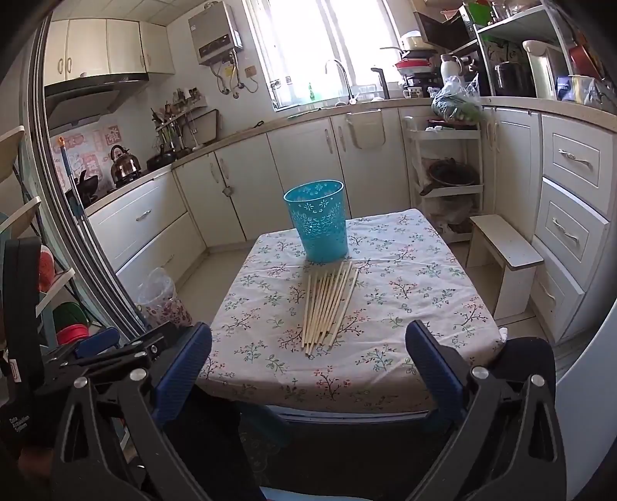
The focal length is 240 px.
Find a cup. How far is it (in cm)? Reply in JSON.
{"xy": [318, 222], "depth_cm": 47.1}
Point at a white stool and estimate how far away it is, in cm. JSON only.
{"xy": [505, 251], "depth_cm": 60.8}
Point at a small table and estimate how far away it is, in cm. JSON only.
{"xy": [405, 293], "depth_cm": 38.8}
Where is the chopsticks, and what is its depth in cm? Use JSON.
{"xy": [328, 308], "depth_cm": 40.6}
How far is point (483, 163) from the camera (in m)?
0.846
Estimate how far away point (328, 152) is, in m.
1.197
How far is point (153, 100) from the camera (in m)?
1.420
